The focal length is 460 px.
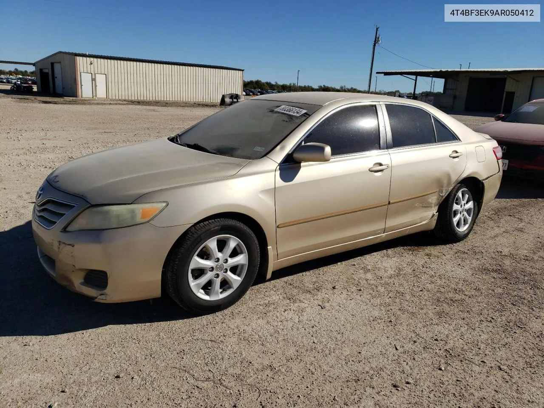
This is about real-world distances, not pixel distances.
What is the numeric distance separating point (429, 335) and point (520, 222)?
3689 mm

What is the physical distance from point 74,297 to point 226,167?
1551mm

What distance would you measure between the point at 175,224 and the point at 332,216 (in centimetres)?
142

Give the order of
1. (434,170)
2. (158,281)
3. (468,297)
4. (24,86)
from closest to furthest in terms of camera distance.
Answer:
(158,281), (468,297), (434,170), (24,86)

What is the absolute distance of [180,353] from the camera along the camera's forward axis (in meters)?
2.90

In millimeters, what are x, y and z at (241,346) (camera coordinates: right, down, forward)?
(-203, 940, 3006)

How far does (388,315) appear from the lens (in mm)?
3482

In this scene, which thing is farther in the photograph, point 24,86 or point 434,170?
point 24,86

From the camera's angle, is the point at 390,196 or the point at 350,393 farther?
the point at 390,196

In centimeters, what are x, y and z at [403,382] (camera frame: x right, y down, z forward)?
(78, 106, 271)

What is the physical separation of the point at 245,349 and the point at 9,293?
1946 millimetres

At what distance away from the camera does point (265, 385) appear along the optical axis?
2.63 metres

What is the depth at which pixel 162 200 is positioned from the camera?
303 centimetres

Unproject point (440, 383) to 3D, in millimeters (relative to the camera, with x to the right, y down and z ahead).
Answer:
(1003, 1069, 2709)

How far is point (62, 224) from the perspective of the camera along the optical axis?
9.98 ft

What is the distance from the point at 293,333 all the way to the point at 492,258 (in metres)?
2.66

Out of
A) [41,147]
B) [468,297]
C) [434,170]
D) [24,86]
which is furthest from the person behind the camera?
[24,86]

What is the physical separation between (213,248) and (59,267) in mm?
1036

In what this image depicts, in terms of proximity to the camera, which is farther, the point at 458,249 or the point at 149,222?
the point at 458,249

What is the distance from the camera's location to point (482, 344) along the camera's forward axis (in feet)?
10.3

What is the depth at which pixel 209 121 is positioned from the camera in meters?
4.70

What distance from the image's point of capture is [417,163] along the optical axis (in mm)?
4430

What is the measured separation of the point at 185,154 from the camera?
383 centimetres
